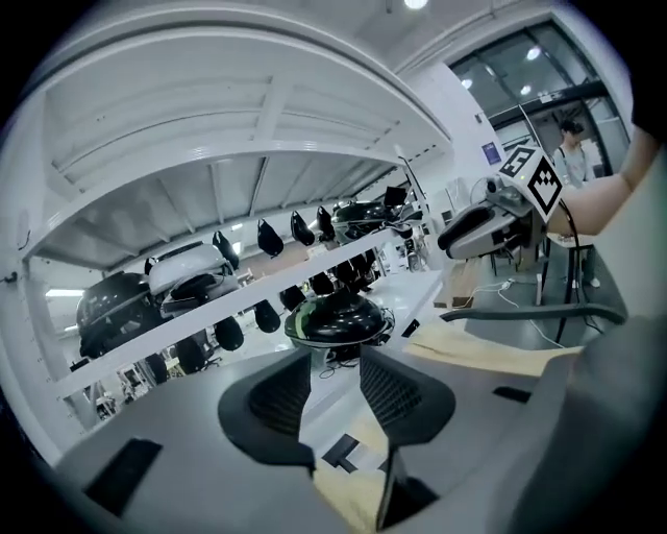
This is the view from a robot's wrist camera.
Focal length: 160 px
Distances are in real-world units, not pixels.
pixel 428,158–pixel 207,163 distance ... 449.5 centimeters
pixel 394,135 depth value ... 208.1 centimeters
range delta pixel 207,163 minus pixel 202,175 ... -5.3 centimeters
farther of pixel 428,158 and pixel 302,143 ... Pixel 428,158
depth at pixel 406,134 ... 210.6 centimeters
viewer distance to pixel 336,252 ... 50.5 centimeters
